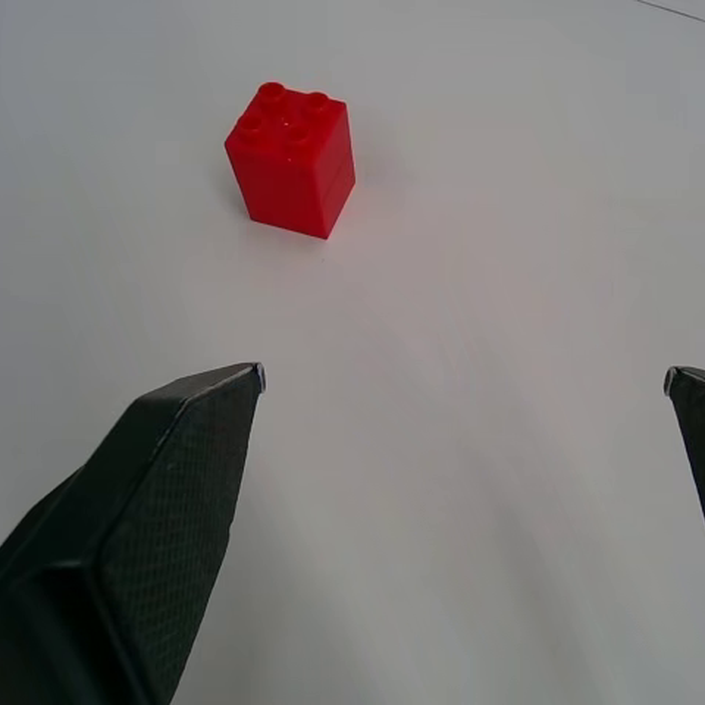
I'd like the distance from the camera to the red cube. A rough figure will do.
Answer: Approximately 18 cm
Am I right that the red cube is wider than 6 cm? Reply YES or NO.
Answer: NO
